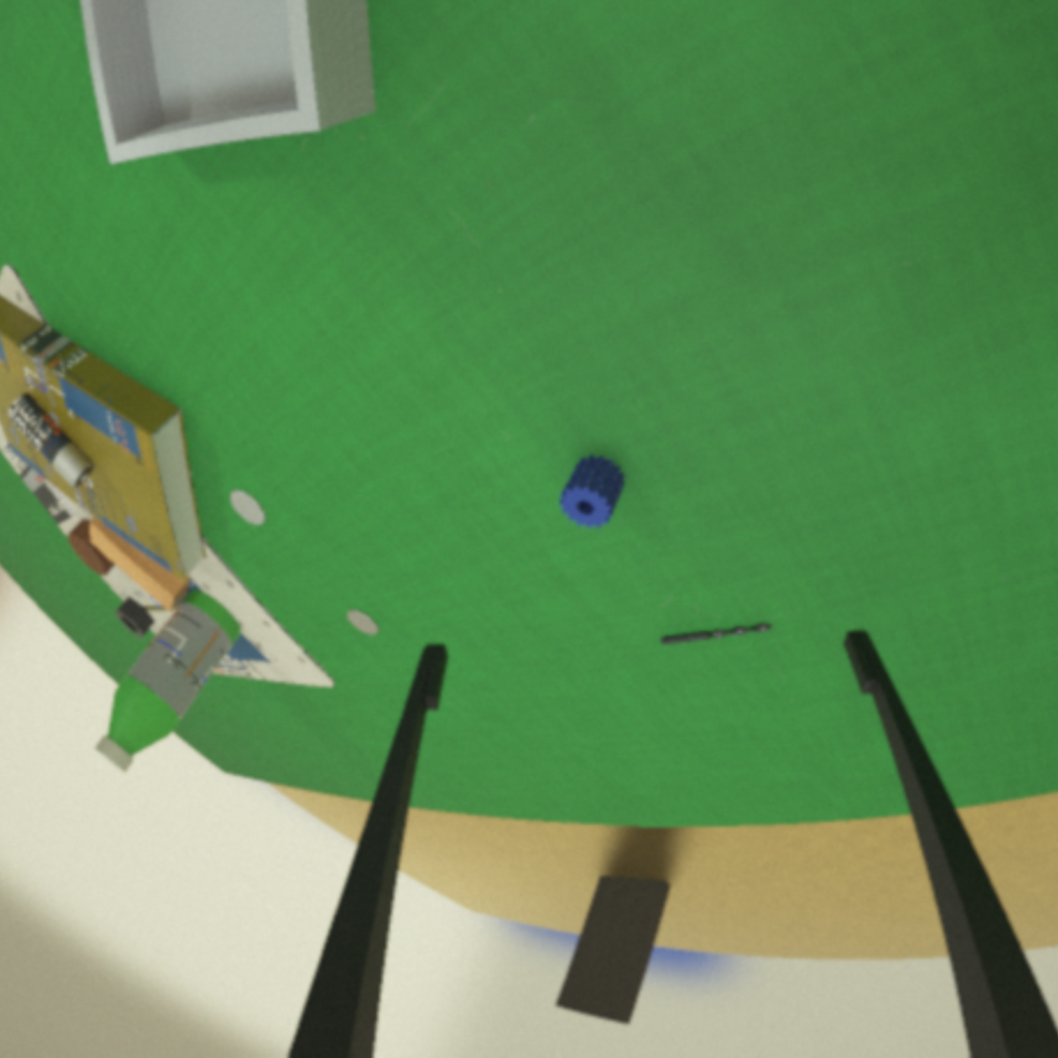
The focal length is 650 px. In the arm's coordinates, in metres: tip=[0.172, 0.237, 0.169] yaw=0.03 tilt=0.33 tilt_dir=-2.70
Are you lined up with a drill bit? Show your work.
Drill bit: at (712, 634)
Going straight down, the gripper lands at: (724, 383)
Gap right in the picture ≈ 0.010 m
Gap up in the picture ≈ -0.126 m
Picture right, in the arm's axes = (cos(yaw), sin(yaw)) = (cos(0.03), sin(0.03)) = (1.000, 0.030)
Picture up, in the arm's axes = (-sin(yaw), cos(yaw)) = (-0.030, 1.000)
Move = gap right × picture right + gap up × picture up = 0.010 × (1.000, 0.030) + (-0.126) × (-0.030, 1.000) = (0.014, -0.126) m
Goal = tip + move = (0.172, 0.237) + (0.014, -0.126) = (0.186, 0.111) m
Distance to move = √(0.014² + (-0.126)²) = 0.127 m
Lined up (within 0.02 m)? 0.127 ≥ 0.02, so no
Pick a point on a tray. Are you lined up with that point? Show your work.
Tray: at (222, 45)
Going straight down, the gripper lands at: (724, 383)
Gap right in the picture ≈ -0.173 m
Gap up in the picture ≈ 0.121 m
Picture right, in the arm's axes = (cos(yaw), sin(yaw)) = (cos(0.03), sin(0.03)) = (1.000, 0.030)
Picture up, in the arm's axes = (-sin(yaw), cos(yaw)) = (-0.030, 1.000)
Move = gap right × picture right + gap up × picture up = -0.173 × (1.000, 0.030) + 0.121 × (-0.030, 1.000) = (-0.177, 0.116) m
Goal = tip + move = (0.172, 0.237) + (-0.177, 0.116) = (-0.005, 0.353) m
Distance to move = √((-0.177)² + 0.116²) = 0.212 m
Lined up (within 0.02 m)? 0.212 ≥ 0.02, so no
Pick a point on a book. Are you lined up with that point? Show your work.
Book: at (100, 426)
Going straight down, the gripper lands at: (724, 383)
Gap right in the picture ≈ -0.330 m
Gap up in the picture ≈ -0.050 m
Picture right, in the arm's axes = (cos(yaw), sin(yaw)) = (cos(0.03), sin(0.03)) = (1.000, 0.030)
Picture up, in the arm's axes = (-sin(yaw), cos(yaw)) = (-0.030, 1.000)
Move = gap right × picture right + gap up × picture up = -0.330 × (1.000, 0.030) + (-0.050) × (-0.030, 1.000) = (-0.329, -0.060) m
Goal = tip + move = (0.172, 0.237) + (-0.329, -0.060) = (-0.157, 0.177) m
Distance to move = √((-0.329)² + (-0.060)²) = 0.334 m
Lined up (within 0.02 m)? 0.334 ≥ 0.02, so no
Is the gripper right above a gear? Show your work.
Gear: at (592, 490)
Going straight down, the gripper lands at: (724, 383)
Gap right in the picture ≈ -0.039 m
Gap up in the picture ≈ -0.040 m
Picture right, in the arm's axes = (cos(yaw), sin(yaw)) = (cos(0.03), sin(0.03)) = (1.000, 0.030)
Picture up, in the arm's axes = (-sin(yaw), cos(yaw)) = (-0.030, 1.000)
Move = gap right × picture right + gap up × picture up = -0.039 × (1.000, 0.030) + (-0.040) × (-0.030, 1.000) = (-0.038, -0.041) m
Goal = tip + move = (0.172, 0.237) + (-0.038, -0.041) = (0.134, 0.196) m
Distance to move = √((-0.038)² + (-0.041)²) = 0.056 m
Lined up (within 0.02 m)? 0.056 ≥ 0.02, so no
